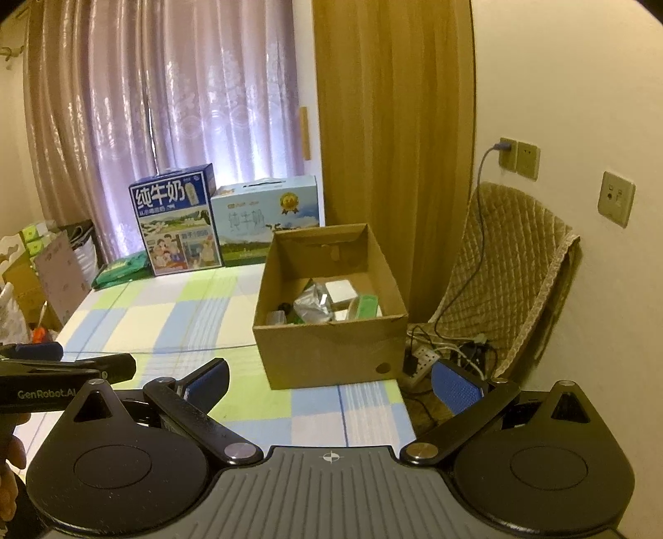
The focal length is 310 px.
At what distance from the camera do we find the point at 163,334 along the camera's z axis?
0.59m

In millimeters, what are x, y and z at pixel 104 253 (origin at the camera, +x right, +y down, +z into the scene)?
(-1388, -204, 1541)

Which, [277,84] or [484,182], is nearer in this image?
[484,182]

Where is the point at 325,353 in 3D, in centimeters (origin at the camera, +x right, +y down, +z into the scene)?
(-0.6, 9.2, 42.5)

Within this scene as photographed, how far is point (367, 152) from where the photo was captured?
827mm

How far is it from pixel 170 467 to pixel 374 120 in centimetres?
90.0

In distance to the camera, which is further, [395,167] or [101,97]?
[101,97]

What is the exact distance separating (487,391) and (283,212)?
71.9cm

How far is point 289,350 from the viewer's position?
42.0cm

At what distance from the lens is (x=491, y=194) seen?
755 millimetres

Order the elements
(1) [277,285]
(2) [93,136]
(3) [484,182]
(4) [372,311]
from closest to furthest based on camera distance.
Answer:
(4) [372,311] < (1) [277,285] < (3) [484,182] < (2) [93,136]

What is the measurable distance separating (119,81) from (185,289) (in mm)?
1420

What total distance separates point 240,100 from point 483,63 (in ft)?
3.88

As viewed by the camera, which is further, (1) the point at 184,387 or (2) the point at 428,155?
(2) the point at 428,155

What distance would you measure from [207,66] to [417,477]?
5.861 feet

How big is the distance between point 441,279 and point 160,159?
4.986 feet

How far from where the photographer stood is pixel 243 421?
1.360 feet

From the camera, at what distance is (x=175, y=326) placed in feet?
2.01

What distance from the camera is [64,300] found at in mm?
1096

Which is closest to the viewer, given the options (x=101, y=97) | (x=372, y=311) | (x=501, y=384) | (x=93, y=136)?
(x=501, y=384)

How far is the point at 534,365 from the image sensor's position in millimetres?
702

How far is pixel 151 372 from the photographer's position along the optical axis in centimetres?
49.5

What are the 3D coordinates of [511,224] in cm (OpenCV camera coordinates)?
(46.2, -15.9, 68.8)
